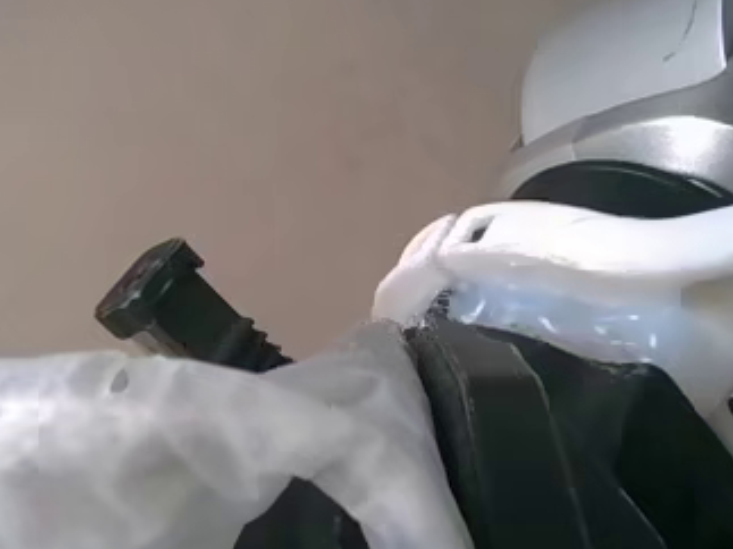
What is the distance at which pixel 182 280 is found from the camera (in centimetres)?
17.8

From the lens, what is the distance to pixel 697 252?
0.340 ft

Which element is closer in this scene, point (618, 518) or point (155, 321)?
point (618, 518)

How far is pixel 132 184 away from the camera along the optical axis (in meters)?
0.216

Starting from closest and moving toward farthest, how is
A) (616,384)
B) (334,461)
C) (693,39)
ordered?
(334,461), (616,384), (693,39)

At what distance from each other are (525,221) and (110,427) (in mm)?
75

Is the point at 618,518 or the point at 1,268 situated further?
the point at 1,268

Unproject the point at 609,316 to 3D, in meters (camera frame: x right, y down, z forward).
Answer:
(0.030, 0.005, 0.113)

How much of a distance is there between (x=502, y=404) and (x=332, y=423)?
0.044 feet

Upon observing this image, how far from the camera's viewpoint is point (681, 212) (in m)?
0.137

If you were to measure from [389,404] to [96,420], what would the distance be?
2.2 centimetres

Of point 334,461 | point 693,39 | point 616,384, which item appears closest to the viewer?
point 334,461

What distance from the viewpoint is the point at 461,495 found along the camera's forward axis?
6.4cm

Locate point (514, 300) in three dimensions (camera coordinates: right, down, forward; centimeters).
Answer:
(2.0, 0.4, 12.3)

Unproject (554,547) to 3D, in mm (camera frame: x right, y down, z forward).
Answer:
(13, 19, 61)

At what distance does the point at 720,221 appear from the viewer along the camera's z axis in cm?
10.5

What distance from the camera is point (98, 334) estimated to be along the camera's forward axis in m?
0.191

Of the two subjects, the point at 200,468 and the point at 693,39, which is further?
the point at 693,39

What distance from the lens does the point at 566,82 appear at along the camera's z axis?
0.541 ft

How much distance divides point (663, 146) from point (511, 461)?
9.2 centimetres

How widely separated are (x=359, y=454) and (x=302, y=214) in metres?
0.172

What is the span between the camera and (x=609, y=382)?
8.9cm

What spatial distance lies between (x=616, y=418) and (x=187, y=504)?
4.1 cm
